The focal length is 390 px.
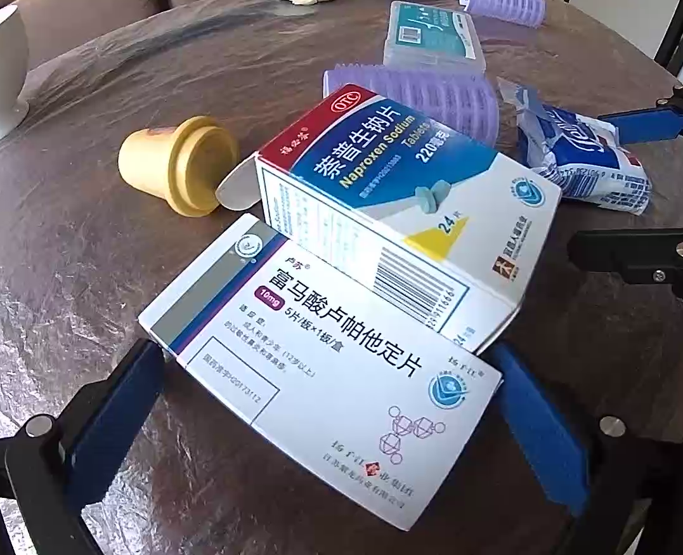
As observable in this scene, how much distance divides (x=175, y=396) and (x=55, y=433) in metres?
0.04

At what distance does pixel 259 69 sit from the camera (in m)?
0.19

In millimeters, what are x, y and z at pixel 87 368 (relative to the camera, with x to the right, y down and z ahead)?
(-80, 31, 103)

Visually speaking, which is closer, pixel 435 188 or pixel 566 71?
pixel 435 188

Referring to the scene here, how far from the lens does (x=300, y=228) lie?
104 mm

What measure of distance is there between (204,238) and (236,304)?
40 mm

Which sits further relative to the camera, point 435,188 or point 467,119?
point 467,119

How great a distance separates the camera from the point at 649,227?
0.15m

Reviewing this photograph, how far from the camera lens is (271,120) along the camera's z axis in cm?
16.4

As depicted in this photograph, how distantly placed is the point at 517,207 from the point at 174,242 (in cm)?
11.1

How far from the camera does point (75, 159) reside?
5.87 inches

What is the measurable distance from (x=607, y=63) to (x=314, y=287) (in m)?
0.32

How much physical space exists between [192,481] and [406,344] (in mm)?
70

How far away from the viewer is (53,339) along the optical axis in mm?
107

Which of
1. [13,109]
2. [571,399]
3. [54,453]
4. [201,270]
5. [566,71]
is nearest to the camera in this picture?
[54,453]

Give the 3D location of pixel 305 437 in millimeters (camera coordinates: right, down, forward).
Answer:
(-8, 38, 87)

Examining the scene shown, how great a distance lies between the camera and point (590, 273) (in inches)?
5.18

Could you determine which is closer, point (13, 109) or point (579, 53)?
point (13, 109)

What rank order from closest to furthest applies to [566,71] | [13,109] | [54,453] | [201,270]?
[54,453] < [201,270] < [13,109] < [566,71]

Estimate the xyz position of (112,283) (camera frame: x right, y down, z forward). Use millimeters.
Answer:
(-79, 4, 119)

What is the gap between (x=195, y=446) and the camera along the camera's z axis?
9.6cm

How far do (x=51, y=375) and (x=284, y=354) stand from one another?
82mm

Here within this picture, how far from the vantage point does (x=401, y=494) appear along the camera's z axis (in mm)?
81
